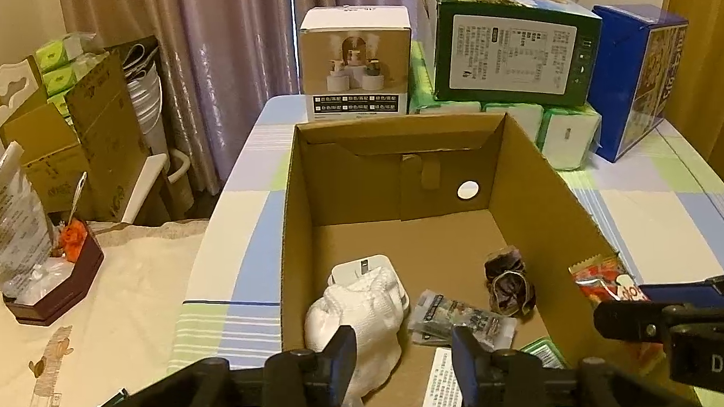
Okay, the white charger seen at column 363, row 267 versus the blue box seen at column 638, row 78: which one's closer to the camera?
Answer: The white charger
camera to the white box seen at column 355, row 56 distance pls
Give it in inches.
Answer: 17.7 in
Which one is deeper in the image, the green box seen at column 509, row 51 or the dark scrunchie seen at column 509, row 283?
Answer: The green box
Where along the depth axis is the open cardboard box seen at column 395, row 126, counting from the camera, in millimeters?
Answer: 372 mm
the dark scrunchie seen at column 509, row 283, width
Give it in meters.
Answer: 0.038 m
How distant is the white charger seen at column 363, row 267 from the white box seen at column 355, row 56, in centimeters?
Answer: 26.5 cm
